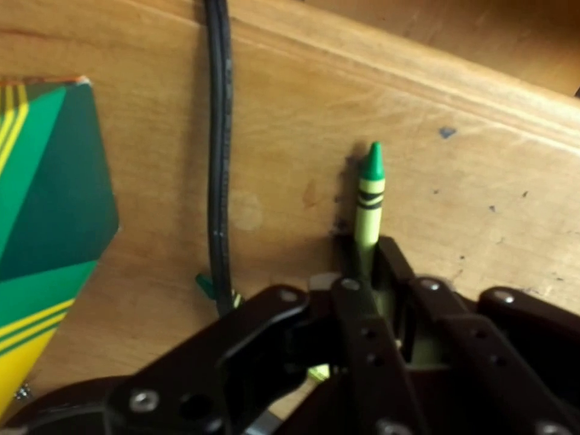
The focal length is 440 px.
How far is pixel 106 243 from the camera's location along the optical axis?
15.0 cm

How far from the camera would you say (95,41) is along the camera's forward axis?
13.3 centimetres

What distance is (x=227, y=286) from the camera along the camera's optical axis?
16.2 cm

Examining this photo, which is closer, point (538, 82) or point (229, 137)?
point (229, 137)

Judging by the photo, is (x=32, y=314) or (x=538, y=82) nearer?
(x=32, y=314)

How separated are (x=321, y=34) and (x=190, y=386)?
0.11m

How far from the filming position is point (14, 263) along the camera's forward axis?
9.8 centimetres

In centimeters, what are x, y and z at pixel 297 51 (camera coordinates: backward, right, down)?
(-13.9, 0.2, -5.2)

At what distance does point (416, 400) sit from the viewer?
0.08m

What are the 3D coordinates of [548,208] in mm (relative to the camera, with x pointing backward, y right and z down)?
(-166, 96, -3)

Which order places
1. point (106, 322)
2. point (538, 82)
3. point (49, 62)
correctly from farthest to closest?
point (538, 82) > point (106, 322) > point (49, 62)

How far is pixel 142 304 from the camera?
18.0cm

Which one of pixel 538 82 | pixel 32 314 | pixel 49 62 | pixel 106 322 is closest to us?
pixel 32 314

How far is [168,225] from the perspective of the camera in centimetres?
16.3

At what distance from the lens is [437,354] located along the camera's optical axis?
104mm

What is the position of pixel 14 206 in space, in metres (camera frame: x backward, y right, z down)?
(-0.098, -0.062, -0.002)

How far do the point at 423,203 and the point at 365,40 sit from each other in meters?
0.06

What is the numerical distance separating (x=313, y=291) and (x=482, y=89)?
0.287 feet

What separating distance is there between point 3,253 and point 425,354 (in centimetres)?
10.1

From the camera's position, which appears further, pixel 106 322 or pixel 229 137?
pixel 106 322

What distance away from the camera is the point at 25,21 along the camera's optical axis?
0.13 m

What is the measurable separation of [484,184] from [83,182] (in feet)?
0.44

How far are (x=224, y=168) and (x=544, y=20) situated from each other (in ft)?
1.50
